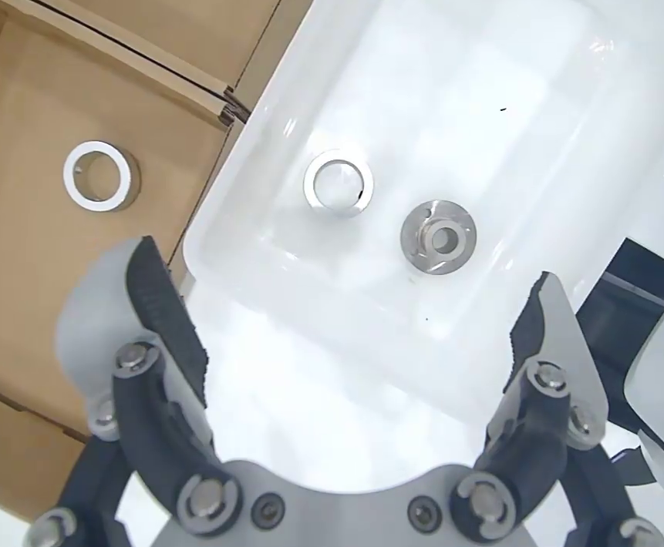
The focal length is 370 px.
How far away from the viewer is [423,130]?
263mm

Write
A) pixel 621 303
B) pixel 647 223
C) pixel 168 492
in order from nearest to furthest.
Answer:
pixel 168 492, pixel 647 223, pixel 621 303

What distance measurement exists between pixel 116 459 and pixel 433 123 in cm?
26.5

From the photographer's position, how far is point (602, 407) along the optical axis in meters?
0.079

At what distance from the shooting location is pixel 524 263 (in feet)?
0.930

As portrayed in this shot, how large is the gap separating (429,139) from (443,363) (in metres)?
0.175

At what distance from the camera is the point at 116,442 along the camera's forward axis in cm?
7.9

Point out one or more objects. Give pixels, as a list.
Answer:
- plain silver metal ring [338,182]

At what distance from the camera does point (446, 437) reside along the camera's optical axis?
0.320 metres

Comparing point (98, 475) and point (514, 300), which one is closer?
point (98, 475)

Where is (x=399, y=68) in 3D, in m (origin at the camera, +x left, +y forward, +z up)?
(-0.049, 0.255, 0.148)

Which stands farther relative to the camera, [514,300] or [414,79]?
[514,300]

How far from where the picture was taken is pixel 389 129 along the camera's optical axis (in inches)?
10.35

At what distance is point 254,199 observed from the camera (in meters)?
0.272

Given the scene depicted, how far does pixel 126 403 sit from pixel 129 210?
245 millimetres

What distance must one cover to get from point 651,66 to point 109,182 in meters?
0.420

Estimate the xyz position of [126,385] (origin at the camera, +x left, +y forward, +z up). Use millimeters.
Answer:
(41, 74, -22)

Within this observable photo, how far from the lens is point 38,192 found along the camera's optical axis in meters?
0.278
